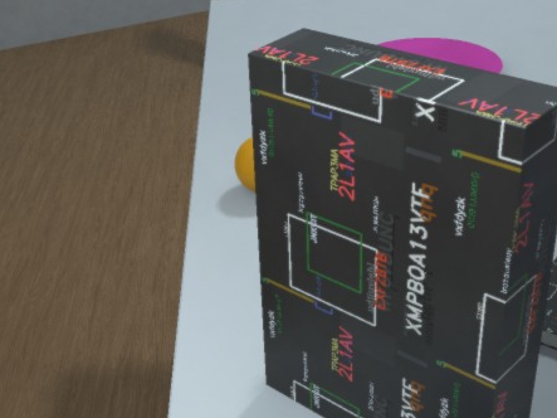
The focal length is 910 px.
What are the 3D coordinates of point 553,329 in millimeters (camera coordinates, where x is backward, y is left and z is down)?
(-774, -225, 99)

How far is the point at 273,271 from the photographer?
2.222ft

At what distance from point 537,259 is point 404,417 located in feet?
0.517

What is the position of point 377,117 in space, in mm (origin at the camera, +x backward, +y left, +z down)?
(-551, -58, -54)

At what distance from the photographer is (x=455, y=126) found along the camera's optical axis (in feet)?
1.697

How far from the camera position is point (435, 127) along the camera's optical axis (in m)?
0.526

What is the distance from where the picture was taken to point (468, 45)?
133.3 cm

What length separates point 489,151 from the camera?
0.509m

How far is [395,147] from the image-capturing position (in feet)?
1.810

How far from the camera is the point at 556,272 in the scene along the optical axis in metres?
0.844

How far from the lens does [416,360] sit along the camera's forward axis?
61.5 centimetres

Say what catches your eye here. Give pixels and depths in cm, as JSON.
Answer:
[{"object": "box", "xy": [406, 247], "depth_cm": 57.9}]
